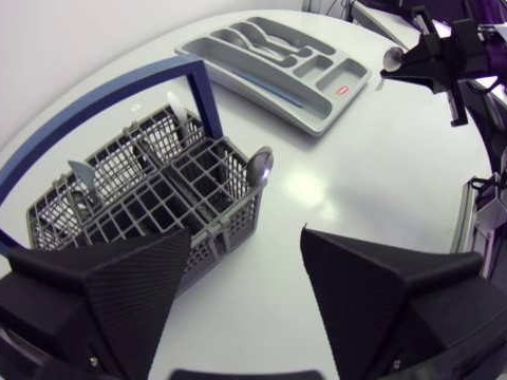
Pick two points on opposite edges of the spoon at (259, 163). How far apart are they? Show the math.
Physical span: about 2.7 cm
Opposite edges: (259, 149), (259, 183)
Apparent span = 183 - 149 = 34 px
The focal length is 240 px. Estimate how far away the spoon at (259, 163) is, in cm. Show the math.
Depth = focal length * physical span / apparent span = 240 * 2.7 / 34 = 19.1 cm
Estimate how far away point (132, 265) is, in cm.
5.6
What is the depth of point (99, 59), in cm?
52.5
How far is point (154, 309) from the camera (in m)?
0.07
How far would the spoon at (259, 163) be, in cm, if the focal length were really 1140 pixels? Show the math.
Depth = focal length * physical span / apparent span = 1140 * 2.7 / 34 = 90.5 cm
